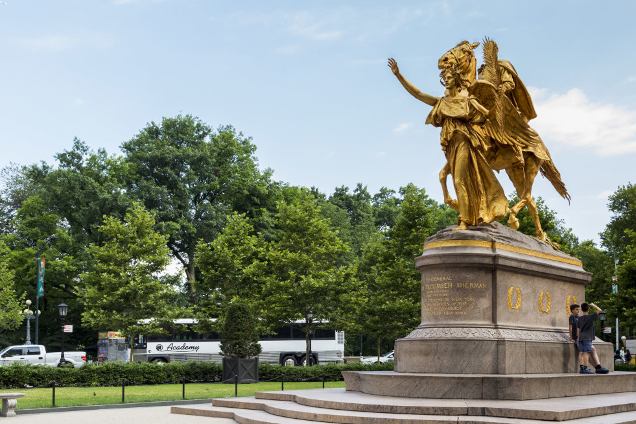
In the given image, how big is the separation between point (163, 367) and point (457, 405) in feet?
59.8

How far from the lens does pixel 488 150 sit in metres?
16.2

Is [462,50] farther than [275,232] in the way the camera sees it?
No

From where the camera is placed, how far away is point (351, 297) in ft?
114

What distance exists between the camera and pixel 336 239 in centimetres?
3825

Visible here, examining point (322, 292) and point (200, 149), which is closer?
point (322, 292)

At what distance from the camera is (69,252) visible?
49.0m

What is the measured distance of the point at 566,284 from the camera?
15694 millimetres

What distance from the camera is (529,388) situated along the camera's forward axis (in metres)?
11.0

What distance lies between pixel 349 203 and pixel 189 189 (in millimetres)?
25688

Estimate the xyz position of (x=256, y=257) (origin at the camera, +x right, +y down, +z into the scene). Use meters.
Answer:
(-3.59, 2.67, 39.26)

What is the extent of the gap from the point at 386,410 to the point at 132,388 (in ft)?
50.4

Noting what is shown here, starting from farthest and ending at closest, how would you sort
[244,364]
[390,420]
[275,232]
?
1. [275,232]
2. [244,364]
3. [390,420]

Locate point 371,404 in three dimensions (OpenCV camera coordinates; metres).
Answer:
(0.86, 3.09, 10.66)

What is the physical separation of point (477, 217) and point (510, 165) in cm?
259

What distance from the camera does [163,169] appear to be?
4797cm

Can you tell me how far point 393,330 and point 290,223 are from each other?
8.58m

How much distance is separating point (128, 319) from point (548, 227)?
2257 centimetres

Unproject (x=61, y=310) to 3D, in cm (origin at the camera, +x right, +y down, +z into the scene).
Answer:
(-1454, 558, 3848)

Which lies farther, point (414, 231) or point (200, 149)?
point (200, 149)

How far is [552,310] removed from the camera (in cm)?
1492

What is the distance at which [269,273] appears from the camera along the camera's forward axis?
1483 inches

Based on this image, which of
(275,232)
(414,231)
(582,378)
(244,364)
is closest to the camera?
(582,378)
